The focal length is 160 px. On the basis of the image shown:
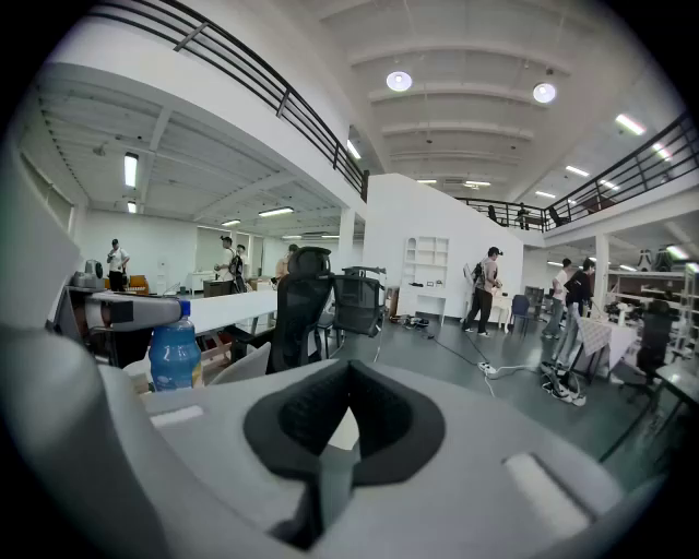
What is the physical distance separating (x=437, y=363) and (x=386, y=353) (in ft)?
2.184

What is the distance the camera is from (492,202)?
166.85 inches

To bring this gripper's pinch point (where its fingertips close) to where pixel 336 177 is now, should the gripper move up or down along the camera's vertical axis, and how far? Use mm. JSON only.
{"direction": "up", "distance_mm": 1996}

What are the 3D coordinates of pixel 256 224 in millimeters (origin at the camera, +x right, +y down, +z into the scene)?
(-3251, -1839, 5061)

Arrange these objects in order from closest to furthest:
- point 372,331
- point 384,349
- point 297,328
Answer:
1. point 297,328
2. point 372,331
3. point 384,349

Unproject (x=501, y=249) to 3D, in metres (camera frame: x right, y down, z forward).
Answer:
(3.487, -0.658, 2.998)

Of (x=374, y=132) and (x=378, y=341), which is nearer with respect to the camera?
(x=378, y=341)

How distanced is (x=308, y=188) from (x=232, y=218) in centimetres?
346.1

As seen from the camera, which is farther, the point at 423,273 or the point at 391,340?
the point at 423,273

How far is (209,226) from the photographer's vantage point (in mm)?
4648

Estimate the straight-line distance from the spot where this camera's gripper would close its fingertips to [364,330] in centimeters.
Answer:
158.0

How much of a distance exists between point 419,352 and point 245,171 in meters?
4.015

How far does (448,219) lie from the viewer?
11.358ft

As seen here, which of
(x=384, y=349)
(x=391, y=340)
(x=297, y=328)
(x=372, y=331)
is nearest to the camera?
(x=297, y=328)

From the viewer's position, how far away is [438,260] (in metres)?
3.562

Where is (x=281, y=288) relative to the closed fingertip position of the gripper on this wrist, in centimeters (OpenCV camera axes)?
(-32.6, -0.1, 64.6)

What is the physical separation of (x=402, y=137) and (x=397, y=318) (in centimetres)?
639.8

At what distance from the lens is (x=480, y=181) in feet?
18.109

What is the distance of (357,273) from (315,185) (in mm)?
1725

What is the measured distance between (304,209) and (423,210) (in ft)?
10.590

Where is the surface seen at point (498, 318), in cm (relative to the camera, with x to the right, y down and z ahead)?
(341.5, 93.6, 300.7)

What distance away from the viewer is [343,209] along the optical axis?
11.848 ft

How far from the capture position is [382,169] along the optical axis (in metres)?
5.699

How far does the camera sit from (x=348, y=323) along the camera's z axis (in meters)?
1.683

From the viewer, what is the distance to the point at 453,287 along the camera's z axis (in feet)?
11.344

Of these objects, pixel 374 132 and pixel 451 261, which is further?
pixel 374 132

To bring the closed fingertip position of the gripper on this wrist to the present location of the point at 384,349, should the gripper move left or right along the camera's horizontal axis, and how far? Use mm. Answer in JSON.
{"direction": "right", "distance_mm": 470}
